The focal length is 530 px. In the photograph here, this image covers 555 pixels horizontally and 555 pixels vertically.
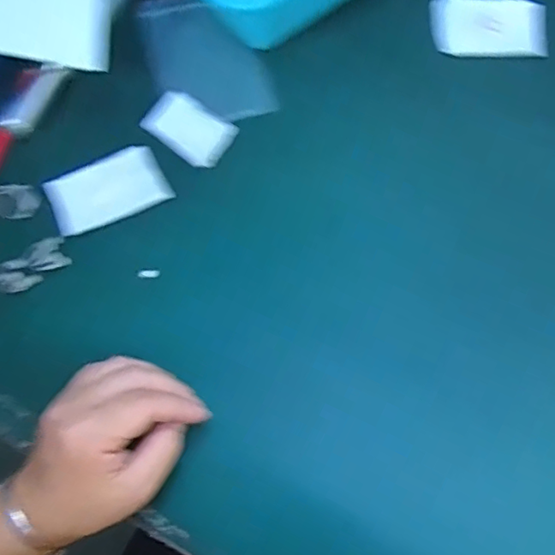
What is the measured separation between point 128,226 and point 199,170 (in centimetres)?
6.8

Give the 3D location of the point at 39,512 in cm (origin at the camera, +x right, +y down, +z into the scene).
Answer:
(-13.5, 13.8, 31.5)

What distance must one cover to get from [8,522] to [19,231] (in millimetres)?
211

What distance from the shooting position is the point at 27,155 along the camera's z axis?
1.462 feet

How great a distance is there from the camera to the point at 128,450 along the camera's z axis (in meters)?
0.313

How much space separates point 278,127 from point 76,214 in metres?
0.165

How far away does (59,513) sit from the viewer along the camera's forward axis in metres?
0.313

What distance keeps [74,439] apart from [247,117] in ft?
0.862

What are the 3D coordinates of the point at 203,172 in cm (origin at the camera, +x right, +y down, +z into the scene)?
(-5.2, -7.7, 43.1)

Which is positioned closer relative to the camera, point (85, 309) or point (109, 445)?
point (109, 445)

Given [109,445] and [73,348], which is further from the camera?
[73,348]

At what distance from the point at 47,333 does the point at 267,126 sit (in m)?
0.234

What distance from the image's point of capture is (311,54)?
446 mm

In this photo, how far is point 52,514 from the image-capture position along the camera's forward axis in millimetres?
314

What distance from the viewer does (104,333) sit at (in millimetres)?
446

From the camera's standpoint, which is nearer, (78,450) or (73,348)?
(78,450)

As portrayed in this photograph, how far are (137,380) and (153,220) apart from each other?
0.466 feet

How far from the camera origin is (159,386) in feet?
1.078

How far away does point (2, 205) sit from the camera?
43.0 centimetres

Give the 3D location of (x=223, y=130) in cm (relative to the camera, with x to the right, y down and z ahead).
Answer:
(-3.6, -10.7, 42.7)

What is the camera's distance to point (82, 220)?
41.9 centimetres
